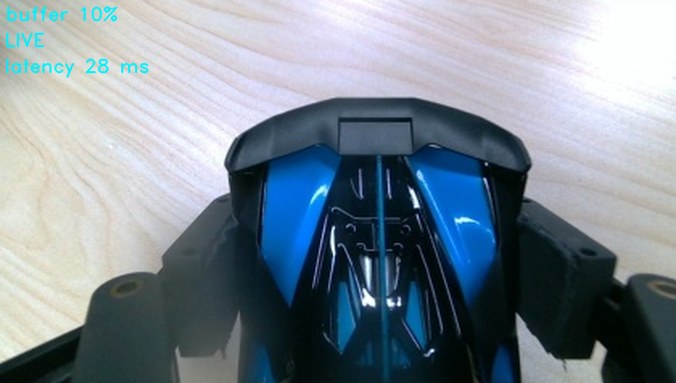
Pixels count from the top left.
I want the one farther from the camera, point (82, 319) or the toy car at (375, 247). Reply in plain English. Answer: Checking point (82, 319) against the toy car at (375, 247), the farther from the camera turns out to be point (82, 319).
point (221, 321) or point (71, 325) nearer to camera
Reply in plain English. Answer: Weighing point (221, 321) against point (71, 325) for camera distance, the nearer is point (221, 321).
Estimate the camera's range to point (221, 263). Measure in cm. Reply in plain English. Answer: The image puts point (221, 263) at a depth of 7.2 centimetres.
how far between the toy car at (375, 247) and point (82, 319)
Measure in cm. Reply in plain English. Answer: As the crow flies, the toy car at (375, 247) to point (82, 319) is 11.5 centimetres.
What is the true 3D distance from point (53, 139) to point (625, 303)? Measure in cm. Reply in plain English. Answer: Measured in 3D, the distance from point (53, 139) to point (625, 303) is 20.7 centimetres.
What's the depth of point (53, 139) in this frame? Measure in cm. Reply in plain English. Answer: Point (53, 139) appears at a camera distance of 15.7 centimetres.
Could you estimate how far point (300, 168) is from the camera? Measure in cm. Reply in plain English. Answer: The distance from the camera to point (300, 168) is 7.7 centimetres.
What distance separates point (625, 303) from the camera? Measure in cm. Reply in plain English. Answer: Relative to the camera, point (625, 303) sits at a depth of 6.0 centimetres.
